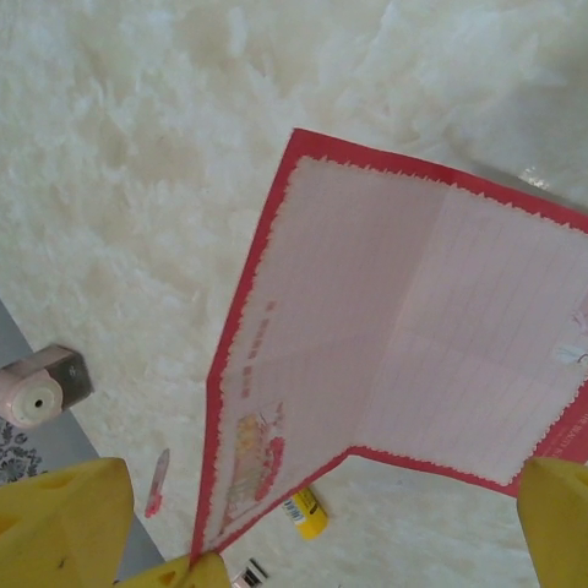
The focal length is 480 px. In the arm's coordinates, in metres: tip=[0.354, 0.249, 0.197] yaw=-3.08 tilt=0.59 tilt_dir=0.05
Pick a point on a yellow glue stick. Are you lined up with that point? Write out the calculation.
Yellow glue stick: at (306, 513)
Spot straight below the gripper: (533, 235)
Offset right in the picture ≈ -0.125 m
Offset up in the picture ≈ -0.250 m
Picture right, in the arm's axes = (cos(yaw), sin(yaw)) = (cos(-3.08), sin(-3.08)) = (-0.998, -0.062)
Picture up, in the arm's axes = (-sin(yaw), cos(yaw)) = (0.062, -0.998)
Move = offset right × picture right + offset up × picture up = -0.125 × (-0.998, -0.062) + (-0.250) × (0.062, -0.998) = (0.109, 0.257) m
New position = tip + move = (0.354, 0.249) + (0.109, 0.257) = (0.463, 0.506) m
Distance to move = √(0.109² + 0.257²) = 0.279 m
Lined up (within 0.02 m)? 0.279 ≥ 0.02, so no
